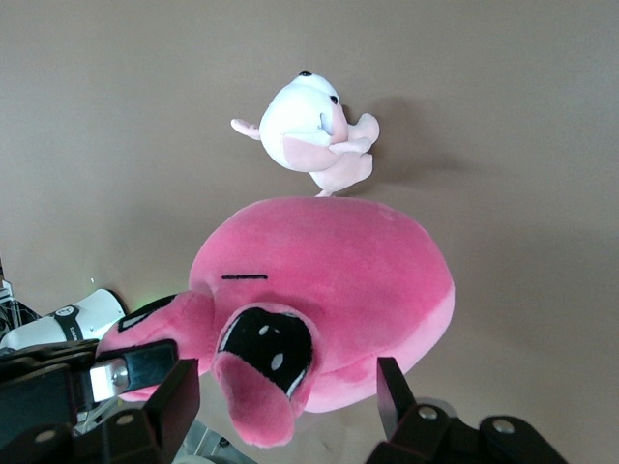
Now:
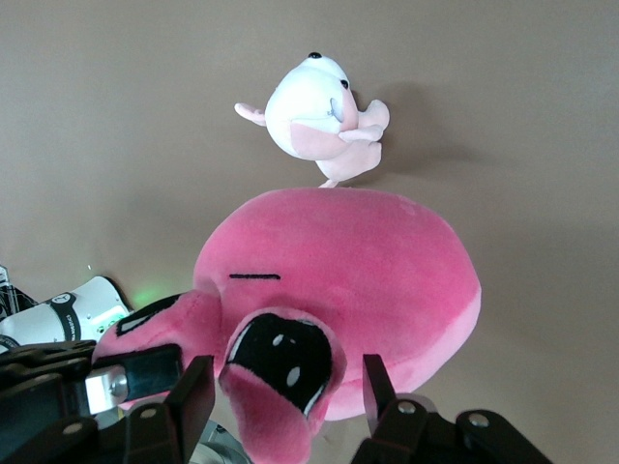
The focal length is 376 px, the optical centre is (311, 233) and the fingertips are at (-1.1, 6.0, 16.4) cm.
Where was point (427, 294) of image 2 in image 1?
[401, 291]
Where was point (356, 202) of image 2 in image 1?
[338, 209]
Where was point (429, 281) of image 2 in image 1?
[404, 279]
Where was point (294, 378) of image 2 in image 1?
[278, 363]
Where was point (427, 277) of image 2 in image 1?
[401, 276]
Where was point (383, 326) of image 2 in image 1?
[361, 319]
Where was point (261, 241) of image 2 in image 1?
[251, 245]
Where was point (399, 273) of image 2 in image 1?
[376, 271]
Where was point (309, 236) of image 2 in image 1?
[294, 239]
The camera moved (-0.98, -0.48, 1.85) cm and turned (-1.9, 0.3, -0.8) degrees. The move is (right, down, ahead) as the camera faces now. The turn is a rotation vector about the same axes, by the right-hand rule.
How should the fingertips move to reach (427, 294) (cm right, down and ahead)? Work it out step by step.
Match in image 1: (401, 291)
Lens distortion: small
With the camera's turn undone = (401, 291) rotated by (1.9, -0.3, 0.8) degrees = (398, 279)
Disparity in x = 398 − 427 = -29 px
Pixels from centre = 398 − 311 = 87 px
Depth = (focal length × move right − pixels from centre × move ahead) ÷ disparity = (376 × (-0.98) − 87 × 1.85) ÷ (-29) = (-368.48 − 160.95) ÷ (-29) = -529.43 ÷ (-29) = 18.3 cm
Right of the camera = (x − centre x) × depth ÷ focal length = (427 − 311) × 18.3 ÷ 376 = 5.6 cm
Down from the camera = (y − centre y) × depth ÷ focal length = (294 − 233) × 18.3 ÷ 376 = 3.0 cm
Offset = (right, down, depth) − fingertips = (5.6, 3.0, 18.3) − (-1.1, 6.0, 16.4) = (6.7, -3.0, 1.9) cm
Between the fingers? no
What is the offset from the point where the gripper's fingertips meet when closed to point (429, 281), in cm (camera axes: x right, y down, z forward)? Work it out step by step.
Match in image 1: (404, 279)
Lens distortion: small
With the camera's turn undone = (404, 279) rotated by (1.9, -0.3, 0.8) degrees = (401, 268)
Disparity in x = 401 − 429 = -28 px
Pixels from centre = 401 − 311 = 90 px
Depth = (focal length × move right − pixels from centre × move ahead) ÷ disparity = (376 × (-0.98) − 90 × 1.85) ÷ (-28) = (-368.48 − 166.5) ÷ (-28) = -534.98 ÷ (-28) = 19.1 cm
Right of the camera = (x − centre x) × depth ÷ focal length = (429 − 311) × 19.1 ÷ 376 = 6.0 cm
Down from the camera = (y − centre y) × depth ÷ focal length = (281 − 233) × 19.1 ÷ 376 = 2.4 cm
Offset = (right, down, depth) − fingertips = (6.0, 2.4, 19.1) − (-1.1, 6.0, 16.4) = (7.1, -3.6, 2.7) cm
Between the fingers? no
